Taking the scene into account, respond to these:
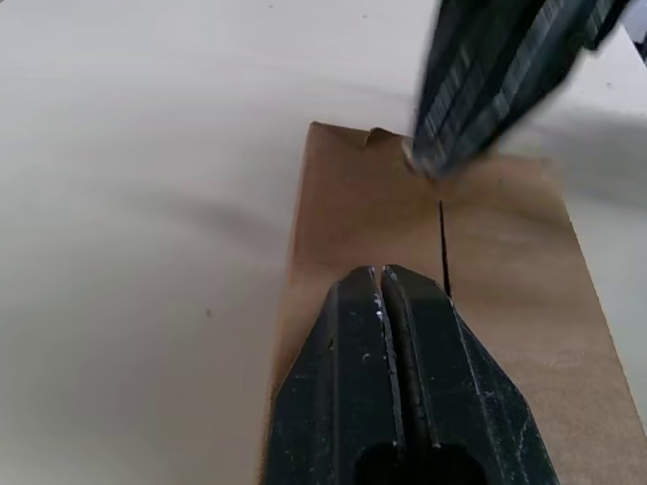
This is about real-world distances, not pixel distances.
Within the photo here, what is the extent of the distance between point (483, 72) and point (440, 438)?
6.4cm

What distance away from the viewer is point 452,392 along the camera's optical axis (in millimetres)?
61

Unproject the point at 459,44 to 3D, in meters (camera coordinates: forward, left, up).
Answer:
(0.097, -0.025, 0.037)

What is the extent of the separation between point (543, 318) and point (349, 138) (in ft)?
0.21

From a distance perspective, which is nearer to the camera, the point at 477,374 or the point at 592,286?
the point at 477,374

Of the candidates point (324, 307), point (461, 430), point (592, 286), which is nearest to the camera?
point (461, 430)

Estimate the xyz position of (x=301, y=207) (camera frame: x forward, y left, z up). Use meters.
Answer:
(0.117, 0.005, 0.008)

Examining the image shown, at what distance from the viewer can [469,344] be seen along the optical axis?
69 mm

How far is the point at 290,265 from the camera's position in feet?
0.35

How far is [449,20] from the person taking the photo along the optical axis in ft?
0.34

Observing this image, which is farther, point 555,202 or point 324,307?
point 555,202

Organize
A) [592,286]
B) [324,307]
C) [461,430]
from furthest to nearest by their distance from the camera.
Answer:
[592,286]
[324,307]
[461,430]

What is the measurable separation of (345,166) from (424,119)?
0.107ft

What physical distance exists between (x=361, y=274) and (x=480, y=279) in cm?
3.1

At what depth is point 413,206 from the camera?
11.9 cm

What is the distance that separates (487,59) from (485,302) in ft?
0.15

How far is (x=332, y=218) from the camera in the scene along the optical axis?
0.380 ft

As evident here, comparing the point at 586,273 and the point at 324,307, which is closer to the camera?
the point at 324,307

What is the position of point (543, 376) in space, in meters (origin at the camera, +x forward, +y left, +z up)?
(0.093, -0.040, -0.024)

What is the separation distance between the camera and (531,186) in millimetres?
127

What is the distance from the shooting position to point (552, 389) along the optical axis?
92mm

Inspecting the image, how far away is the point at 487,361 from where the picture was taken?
67 mm
